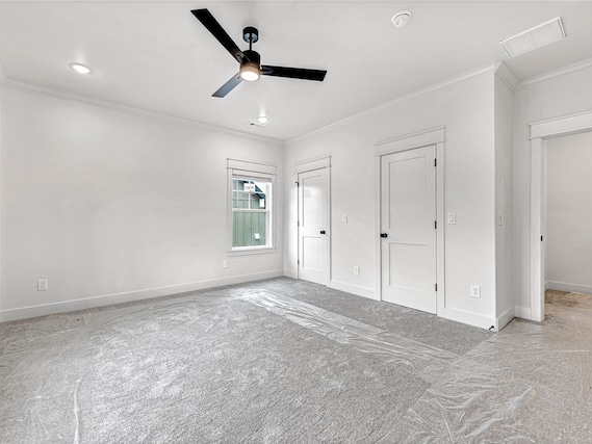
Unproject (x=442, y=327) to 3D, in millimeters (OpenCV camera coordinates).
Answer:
(1522, 1097, 3023)

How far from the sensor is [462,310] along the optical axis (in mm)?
3169

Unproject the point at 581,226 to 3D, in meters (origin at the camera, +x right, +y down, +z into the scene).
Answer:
(4.32, 0.06, 4.51)

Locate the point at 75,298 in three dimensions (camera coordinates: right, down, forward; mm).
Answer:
(-2749, 956, 3354)

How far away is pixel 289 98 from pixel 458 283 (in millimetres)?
2952

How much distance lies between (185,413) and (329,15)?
288 centimetres

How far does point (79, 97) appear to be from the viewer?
3.34m

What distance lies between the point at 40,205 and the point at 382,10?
13.2ft

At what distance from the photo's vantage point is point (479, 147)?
305 centimetres

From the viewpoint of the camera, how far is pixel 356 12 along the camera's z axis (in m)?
2.12

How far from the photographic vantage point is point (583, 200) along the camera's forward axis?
177 inches

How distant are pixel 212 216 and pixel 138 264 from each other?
51.3 inches

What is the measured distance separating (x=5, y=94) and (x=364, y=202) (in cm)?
450

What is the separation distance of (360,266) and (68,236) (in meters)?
3.89

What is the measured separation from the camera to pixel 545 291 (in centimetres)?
456

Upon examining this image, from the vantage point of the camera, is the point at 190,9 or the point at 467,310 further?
the point at 467,310

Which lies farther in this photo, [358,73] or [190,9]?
[358,73]

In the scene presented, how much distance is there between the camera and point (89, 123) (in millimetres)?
3453

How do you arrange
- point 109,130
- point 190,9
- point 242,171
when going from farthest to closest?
point 242,171 > point 109,130 > point 190,9

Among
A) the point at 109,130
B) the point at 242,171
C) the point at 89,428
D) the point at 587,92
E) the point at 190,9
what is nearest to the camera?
the point at 89,428

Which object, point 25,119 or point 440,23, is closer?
point 440,23

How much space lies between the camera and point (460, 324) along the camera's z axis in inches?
122

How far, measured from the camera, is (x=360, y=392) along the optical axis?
1866mm
